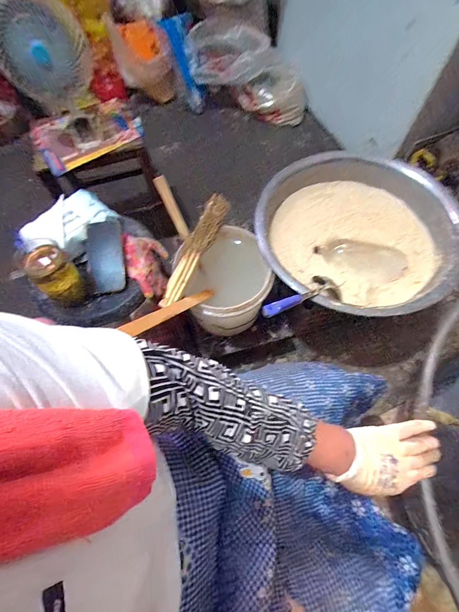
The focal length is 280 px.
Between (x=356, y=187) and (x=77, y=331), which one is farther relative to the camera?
(x=356, y=187)

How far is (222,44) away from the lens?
50.95 inches

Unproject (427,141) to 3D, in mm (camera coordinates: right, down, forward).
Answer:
(757, -628, 1084)

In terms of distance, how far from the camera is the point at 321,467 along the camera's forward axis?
1.192 ft

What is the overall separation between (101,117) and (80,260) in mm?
574

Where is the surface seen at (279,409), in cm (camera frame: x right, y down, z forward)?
(6.0, 12.3, 33.9)

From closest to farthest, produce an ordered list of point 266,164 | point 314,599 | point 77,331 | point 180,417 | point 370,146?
point 77,331 < point 180,417 < point 314,599 < point 370,146 < point 266,164

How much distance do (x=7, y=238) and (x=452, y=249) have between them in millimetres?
1013

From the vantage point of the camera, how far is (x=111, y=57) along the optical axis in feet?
4.59

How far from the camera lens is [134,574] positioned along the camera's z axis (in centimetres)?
22.4

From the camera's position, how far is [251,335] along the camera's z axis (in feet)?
2.93

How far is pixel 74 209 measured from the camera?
0.63 metres

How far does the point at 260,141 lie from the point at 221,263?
1.12m

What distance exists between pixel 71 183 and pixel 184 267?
725mm

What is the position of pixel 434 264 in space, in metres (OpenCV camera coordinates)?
(0.551, -0.111, 0.761)

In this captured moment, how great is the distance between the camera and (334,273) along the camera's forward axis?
0.78 metres

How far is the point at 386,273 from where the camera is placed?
0.78m

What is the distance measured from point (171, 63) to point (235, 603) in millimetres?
1754

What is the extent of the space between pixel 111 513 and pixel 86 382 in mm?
88

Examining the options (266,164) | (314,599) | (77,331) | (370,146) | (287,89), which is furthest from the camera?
(266,164)

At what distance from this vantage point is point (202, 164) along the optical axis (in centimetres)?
180.2

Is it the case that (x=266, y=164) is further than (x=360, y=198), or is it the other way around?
(x=266, y=164)

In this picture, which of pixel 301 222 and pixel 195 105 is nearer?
pixel 301 222
